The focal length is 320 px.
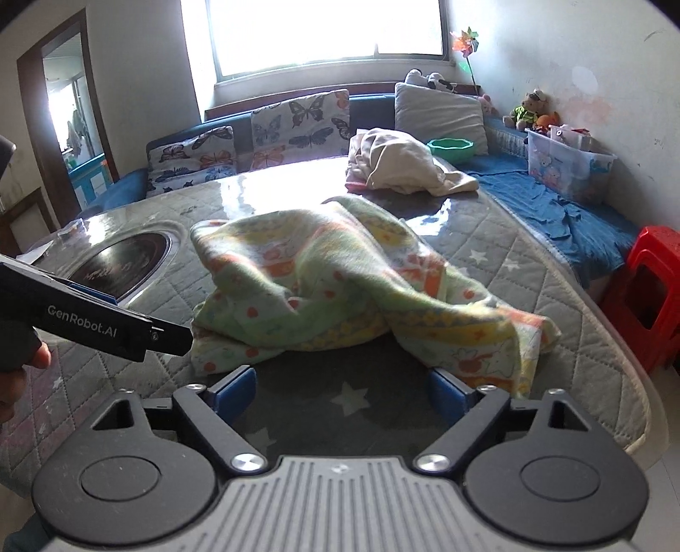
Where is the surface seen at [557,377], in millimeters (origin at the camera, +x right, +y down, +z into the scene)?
(161, 60, 189)

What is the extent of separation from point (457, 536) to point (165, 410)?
0.08 m

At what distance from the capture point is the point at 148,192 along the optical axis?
5.118 ft

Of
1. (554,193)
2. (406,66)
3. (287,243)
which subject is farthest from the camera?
(406,66)

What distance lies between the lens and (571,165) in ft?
3.29

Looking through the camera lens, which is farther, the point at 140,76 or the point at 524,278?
the point at 140,76

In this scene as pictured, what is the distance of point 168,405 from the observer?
0.268 ft

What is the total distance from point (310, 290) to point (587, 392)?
0.716 feet

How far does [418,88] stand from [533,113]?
2.364 feet

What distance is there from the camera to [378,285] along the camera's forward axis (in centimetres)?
16.9

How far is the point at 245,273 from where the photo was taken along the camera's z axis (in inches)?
7.96

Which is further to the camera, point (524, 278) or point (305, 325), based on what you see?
point (524, 278)

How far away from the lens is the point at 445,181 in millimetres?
450

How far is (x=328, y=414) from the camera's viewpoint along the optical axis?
0.635ft

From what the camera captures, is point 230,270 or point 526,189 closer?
point 230,270

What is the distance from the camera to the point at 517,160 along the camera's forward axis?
1.46 metres

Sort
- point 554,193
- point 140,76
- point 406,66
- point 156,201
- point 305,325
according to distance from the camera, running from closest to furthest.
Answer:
point 305,325, point 156,201, point 554,193, point 140,76, point 406,66

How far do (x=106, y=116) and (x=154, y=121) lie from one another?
17.09 inches

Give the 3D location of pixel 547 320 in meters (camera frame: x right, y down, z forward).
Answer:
(0.150, 0.018, 0.194)

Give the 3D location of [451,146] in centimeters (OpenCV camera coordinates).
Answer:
(61.1, -83.1, 153.6)

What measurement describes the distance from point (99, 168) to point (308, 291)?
3.94 metres

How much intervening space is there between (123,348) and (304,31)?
2.92m

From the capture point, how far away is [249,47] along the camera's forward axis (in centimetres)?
198.1
